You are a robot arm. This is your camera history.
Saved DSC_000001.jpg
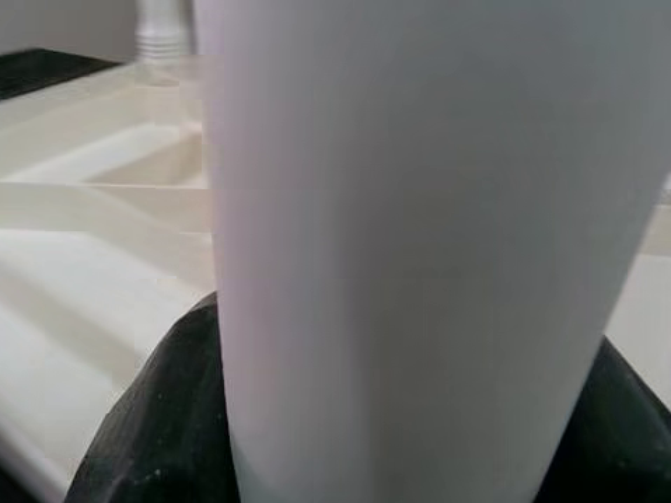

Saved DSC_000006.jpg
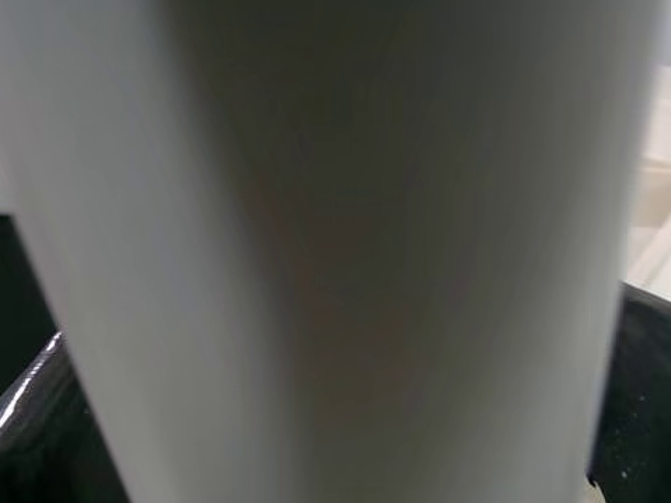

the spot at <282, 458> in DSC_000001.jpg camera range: 6 cm
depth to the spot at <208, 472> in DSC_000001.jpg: 6 cm
